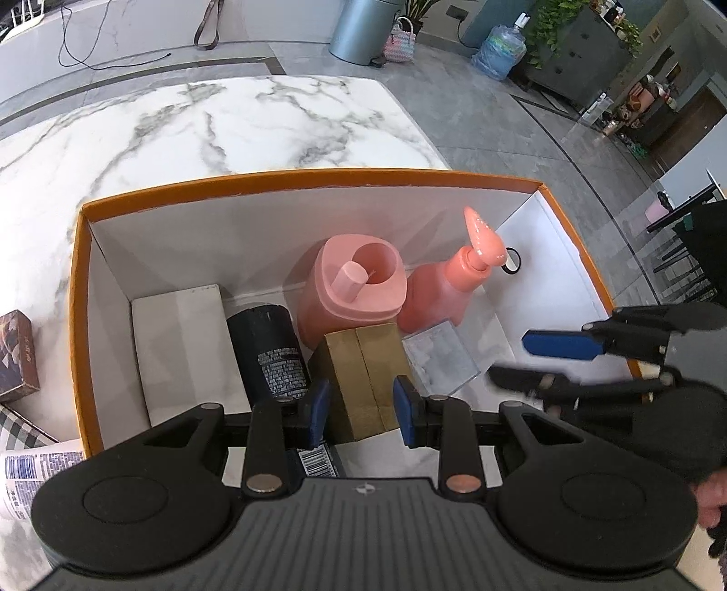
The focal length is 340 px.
Could you estimate how far point (600, 224) is from the camera?
Answer:
Close to 55.6 inches.
At what distance from the camera does the gold box appear?
Answer:
Somewhere near 6.8 inches.
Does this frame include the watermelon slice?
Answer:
no
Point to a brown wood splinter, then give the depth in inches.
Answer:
I can't find the brown wood splinter in this picture.
Where in the image can you see a carton?
Answer:
(318, 178)
